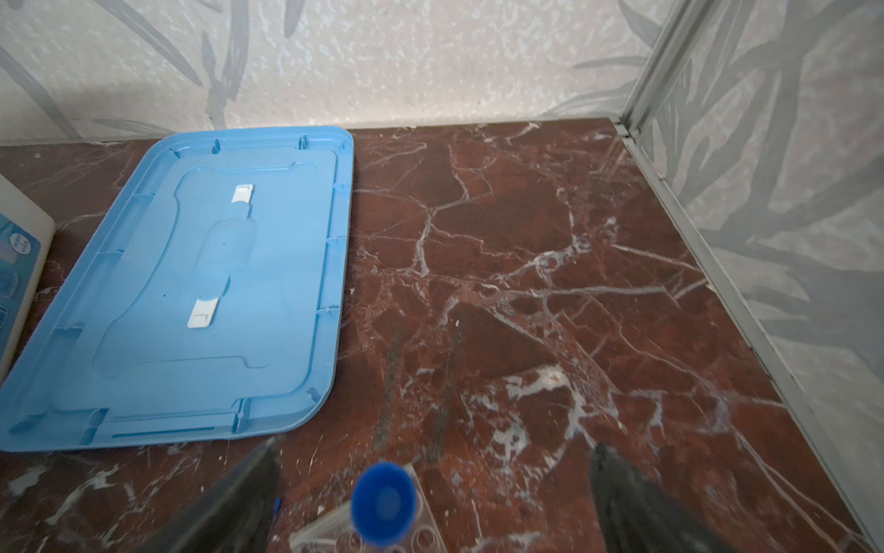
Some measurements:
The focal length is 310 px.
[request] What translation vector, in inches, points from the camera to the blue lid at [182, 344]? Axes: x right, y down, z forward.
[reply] (-8.2, 2.0, 10.3)
